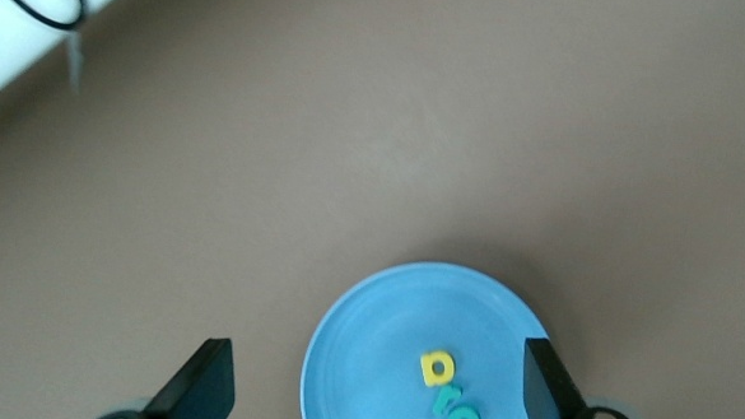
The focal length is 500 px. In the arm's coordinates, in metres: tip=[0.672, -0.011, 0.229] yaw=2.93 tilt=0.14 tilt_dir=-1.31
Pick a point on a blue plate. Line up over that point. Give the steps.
Blue plate: pixel (363, 362)
Spot straight below the gripper: (418, 249)
Error right in the image ≈ -0.045 m
Error up in the image ≈ -0.086 m
Image right, in the arm's axes = (cos(yaw), sin(yaw)) = (cos(2.93), sin(2.93)) = (-0.978, 0.210)
Image up, in the arm's axes = (-sin(yaw), cos(yaw)) = (-0.210, -0.978)
Move = error right * image right + error up * image up = -0.045 * (-0.978, 0.210) + (-0.086) * (-0.210, -0.978) = (0.062, 0.075) m
New position = tip + move = (0.672, -0.011) + (0.062, 0.075) = (0.734, 0.064) m
Length of the move = sqrt(0.062^2 + 0.075^2) = 0.097 m
Already lined up (within 0.02 m)? 0.097 >= 0.02, so no
